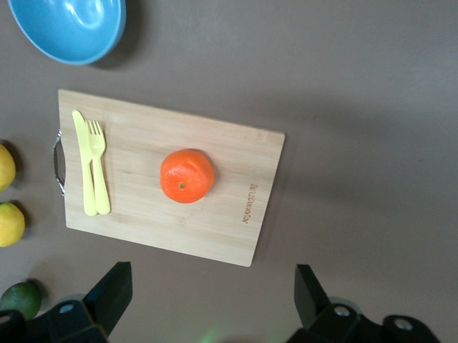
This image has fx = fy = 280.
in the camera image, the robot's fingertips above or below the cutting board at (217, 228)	Below.
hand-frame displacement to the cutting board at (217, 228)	Left by 0.5 inches, then down by 2.1 inches, then forward by 11.5 inches.
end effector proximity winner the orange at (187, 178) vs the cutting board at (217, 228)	The orange.
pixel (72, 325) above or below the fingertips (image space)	Below.
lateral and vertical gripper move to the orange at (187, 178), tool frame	Left by 1.9 inches, then up by 1.5 inches.
